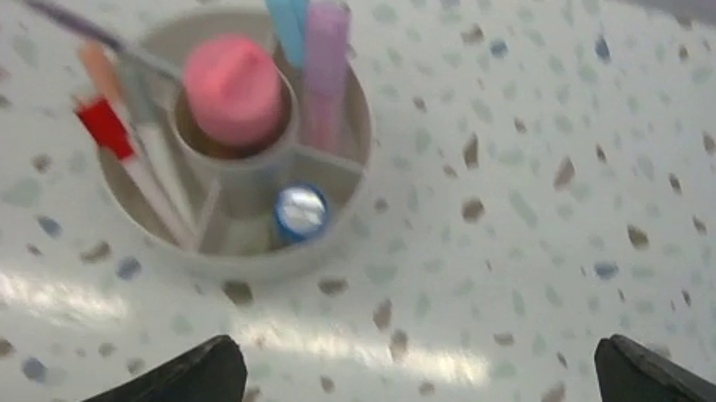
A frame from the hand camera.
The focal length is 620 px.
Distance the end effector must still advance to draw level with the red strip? 0.176 m
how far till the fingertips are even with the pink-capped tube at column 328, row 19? 0.222 m
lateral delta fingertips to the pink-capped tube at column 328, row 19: left: 0.048 m
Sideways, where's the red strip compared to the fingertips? left: 0.164 m
